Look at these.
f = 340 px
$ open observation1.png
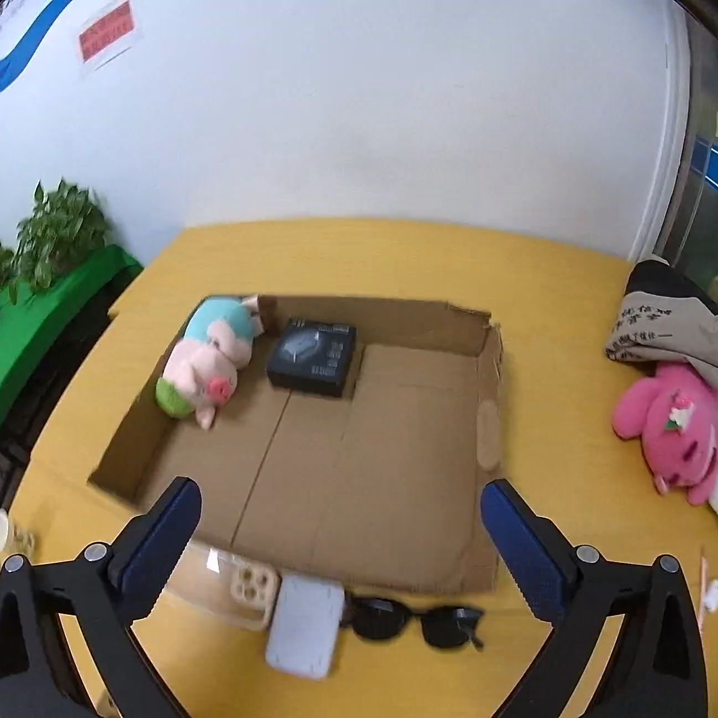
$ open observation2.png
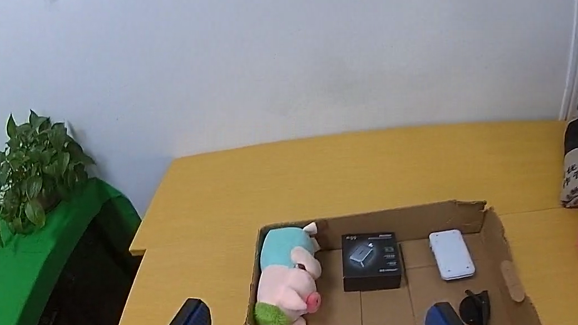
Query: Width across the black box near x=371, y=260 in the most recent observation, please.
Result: around 10.4 cm
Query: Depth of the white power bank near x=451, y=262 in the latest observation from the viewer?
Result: around 58.6 cm
